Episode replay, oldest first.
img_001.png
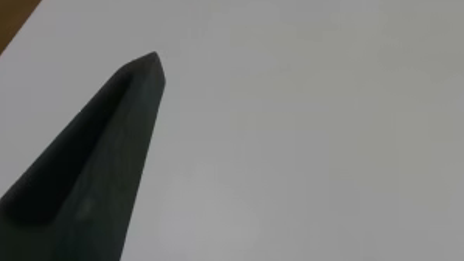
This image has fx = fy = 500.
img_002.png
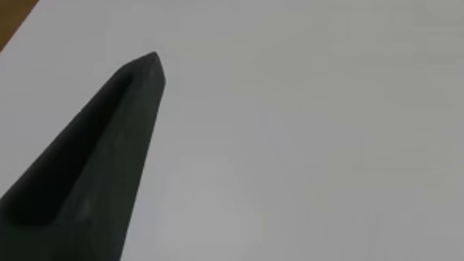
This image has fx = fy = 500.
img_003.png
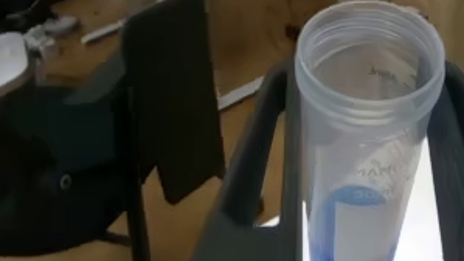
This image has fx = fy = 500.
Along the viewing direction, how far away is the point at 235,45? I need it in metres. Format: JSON {"answer_m": 2.078}
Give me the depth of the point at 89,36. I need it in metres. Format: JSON {"answer_m": 2.481}
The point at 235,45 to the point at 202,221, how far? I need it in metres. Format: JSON {"answer_m": 0.889}
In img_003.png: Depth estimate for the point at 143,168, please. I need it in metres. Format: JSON {"answer_m": 0.911}
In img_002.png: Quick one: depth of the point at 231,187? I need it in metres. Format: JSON {"answer_m": 0.281}
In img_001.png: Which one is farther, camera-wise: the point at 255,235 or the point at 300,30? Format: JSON {"answer": "point at 300,30"}
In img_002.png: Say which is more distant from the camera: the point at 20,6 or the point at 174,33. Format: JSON {"answer": "point at 20,6"}
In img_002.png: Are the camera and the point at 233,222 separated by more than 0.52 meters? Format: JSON {"answer": false}
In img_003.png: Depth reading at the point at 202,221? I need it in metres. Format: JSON {"answer_m": 1.425}
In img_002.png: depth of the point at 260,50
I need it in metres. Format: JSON {"answer_m": 0.363}
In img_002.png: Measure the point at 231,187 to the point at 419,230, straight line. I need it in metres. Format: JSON {"answer_m": 0.102}
